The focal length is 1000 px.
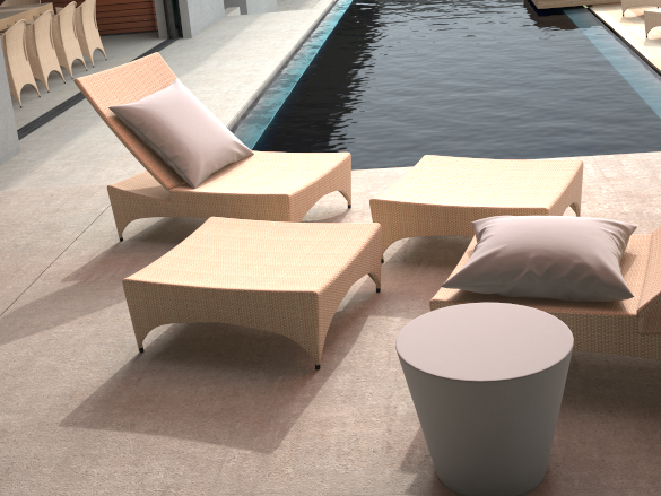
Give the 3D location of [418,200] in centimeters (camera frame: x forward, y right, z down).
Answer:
(425, 37, -20)

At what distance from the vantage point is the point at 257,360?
3619 millimetres

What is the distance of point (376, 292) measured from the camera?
161 inches

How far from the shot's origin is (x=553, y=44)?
35.4ft

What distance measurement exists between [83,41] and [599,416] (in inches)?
400

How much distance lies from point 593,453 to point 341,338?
112cm

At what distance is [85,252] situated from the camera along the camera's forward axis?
4883 millimetres

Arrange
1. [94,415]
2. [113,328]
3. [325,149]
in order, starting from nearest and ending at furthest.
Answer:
[94,415]
[113,328]
[325,149]

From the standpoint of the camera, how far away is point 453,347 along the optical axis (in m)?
2.70

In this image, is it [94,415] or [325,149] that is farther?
[325,149]

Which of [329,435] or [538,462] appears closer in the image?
[538,462]

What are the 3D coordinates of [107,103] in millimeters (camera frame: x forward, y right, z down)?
(4825, -1087, -706)

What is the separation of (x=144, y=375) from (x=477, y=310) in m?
1.31

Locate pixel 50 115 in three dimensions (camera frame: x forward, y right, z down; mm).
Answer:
(9490, -2688, -1268)

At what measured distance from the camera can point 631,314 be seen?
302 centimetres

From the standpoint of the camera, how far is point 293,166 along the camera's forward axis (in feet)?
16.3

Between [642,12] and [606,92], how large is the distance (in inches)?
175

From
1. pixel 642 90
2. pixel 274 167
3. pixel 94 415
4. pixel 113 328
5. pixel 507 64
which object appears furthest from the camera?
pixel 507 64

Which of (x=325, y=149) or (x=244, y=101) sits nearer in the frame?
(x=325, y=149)

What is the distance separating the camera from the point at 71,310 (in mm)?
4219

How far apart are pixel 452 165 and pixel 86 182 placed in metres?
3.44

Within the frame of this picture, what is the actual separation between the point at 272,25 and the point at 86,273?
10379 millimetres

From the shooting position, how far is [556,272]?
10.3 feet
